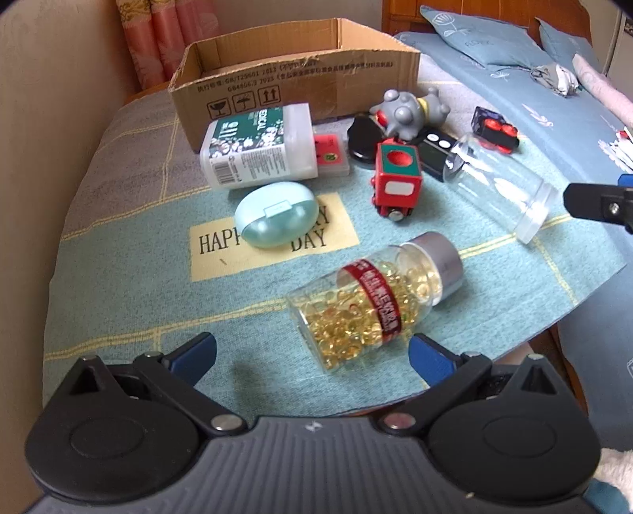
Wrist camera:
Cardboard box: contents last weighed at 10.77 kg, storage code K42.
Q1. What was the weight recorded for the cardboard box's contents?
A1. The recorded weight was 10.77 kg.

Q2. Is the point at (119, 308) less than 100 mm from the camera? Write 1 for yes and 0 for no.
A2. 0

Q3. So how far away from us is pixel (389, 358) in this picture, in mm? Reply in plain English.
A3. Estimated at 157 mm.

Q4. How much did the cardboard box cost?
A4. Can't tell from a photo.

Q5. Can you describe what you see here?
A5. Beyond my black gripper, a cloth-covered surface next to a bed holds a cardboard box, a clear container of golden capsules, a teal oval case, a red toy vehicle, a grey toy and other small items.

